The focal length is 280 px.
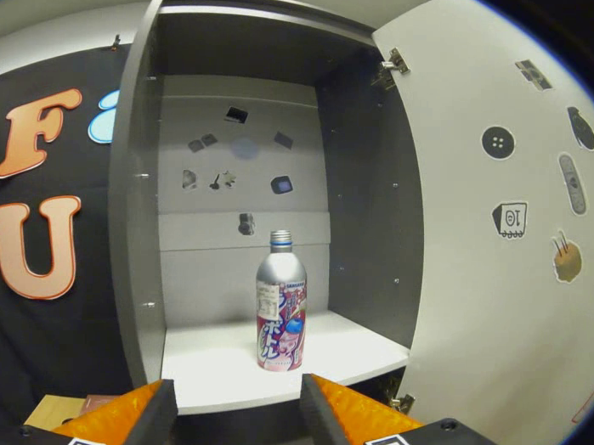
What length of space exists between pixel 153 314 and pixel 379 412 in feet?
0.99

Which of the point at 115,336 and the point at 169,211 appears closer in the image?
the point at 169,211

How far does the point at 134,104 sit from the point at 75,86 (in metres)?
0.73

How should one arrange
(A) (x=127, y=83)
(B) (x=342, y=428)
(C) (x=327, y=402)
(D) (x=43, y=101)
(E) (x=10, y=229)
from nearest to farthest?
(B) (x=342, y=428) < (C) (x=327, y=402) < (A) (x=127, y=83) < (E) (x=10, y=229) < (D) (x=43, y=101)

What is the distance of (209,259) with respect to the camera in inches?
19.92

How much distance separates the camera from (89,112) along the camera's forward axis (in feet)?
1.88

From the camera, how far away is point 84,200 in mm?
555

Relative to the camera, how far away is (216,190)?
1.732 ft

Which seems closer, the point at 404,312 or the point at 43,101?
the point at 404,312

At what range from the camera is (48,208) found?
0.50m

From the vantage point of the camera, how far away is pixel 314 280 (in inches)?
23.59

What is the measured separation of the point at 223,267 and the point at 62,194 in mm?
505

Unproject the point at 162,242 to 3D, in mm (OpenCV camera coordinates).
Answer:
(-249, 38, 468)

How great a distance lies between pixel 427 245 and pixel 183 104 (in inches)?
21.40

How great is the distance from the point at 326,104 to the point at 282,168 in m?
0.21

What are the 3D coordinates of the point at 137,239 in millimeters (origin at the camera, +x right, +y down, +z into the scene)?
(-154, 16, 234)

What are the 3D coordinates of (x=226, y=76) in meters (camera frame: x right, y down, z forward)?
(-0.140, -0.399, 0.547)

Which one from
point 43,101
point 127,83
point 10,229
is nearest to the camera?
point 127,83

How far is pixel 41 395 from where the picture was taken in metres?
0.41

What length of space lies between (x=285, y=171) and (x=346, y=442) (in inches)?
22.28

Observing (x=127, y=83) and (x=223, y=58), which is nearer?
(x=127, y=83)

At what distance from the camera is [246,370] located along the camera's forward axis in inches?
12.32

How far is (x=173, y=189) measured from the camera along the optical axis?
0.49 meters
